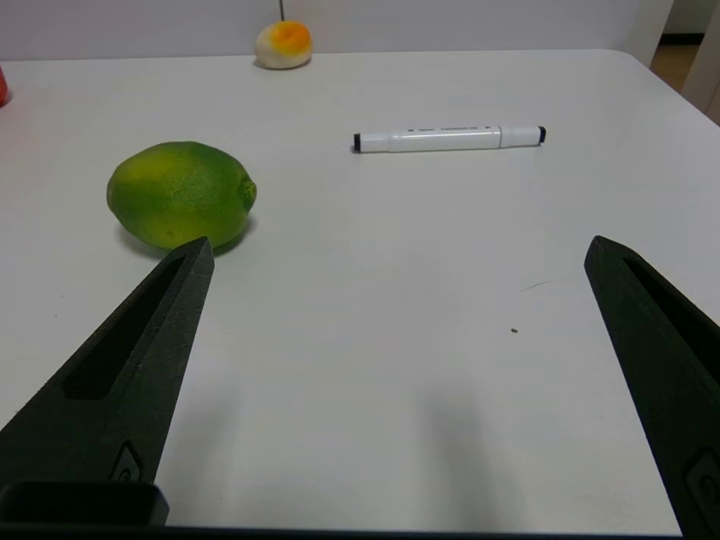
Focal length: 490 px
Query: please estimate depth for the table located at (352, 316)
Roughly is fine.
Result: 26 centimeters
Query: Does the surface at (330, 343) or the white marker located at (448, 139) sit farther from the camera?
Result: The white marker located at (448, 139)
Query: Can you tell me whether the surface at (158, 361) or the lime located at (181, 195) is closer to the camera?
Result: The surface at (158, 361)
